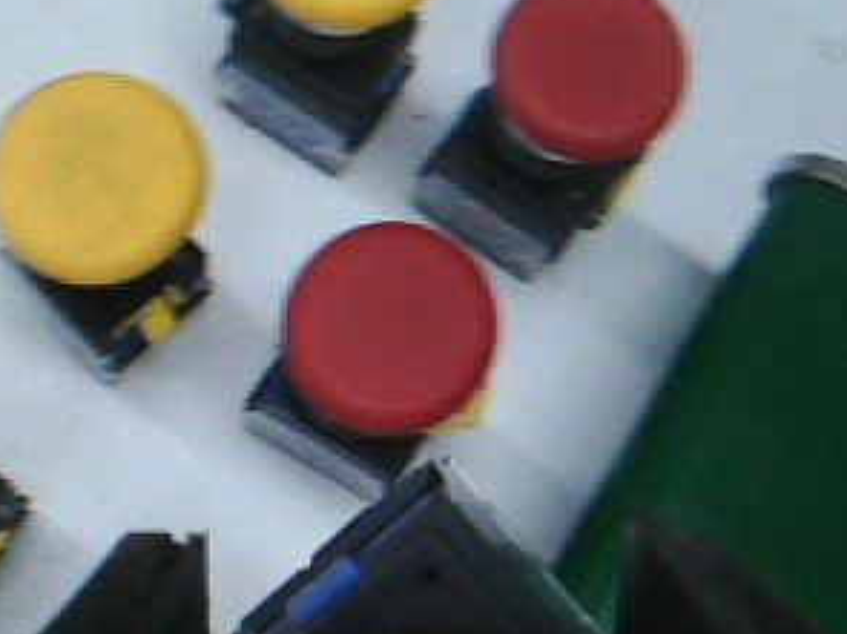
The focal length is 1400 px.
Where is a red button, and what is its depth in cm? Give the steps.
Location: (587, 44)
Edge pixels: (495, 67), (684, 67)
Span in pixels = 684 − 495 = 189 px
Physical span ≈ 3.6 cm
Distance from the camera = focal length × physical span / span in pixels = 1400 × 3.6 / 189 = 26.7 cm
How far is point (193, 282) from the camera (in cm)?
28.5
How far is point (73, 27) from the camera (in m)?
0.326
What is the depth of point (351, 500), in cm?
30.6
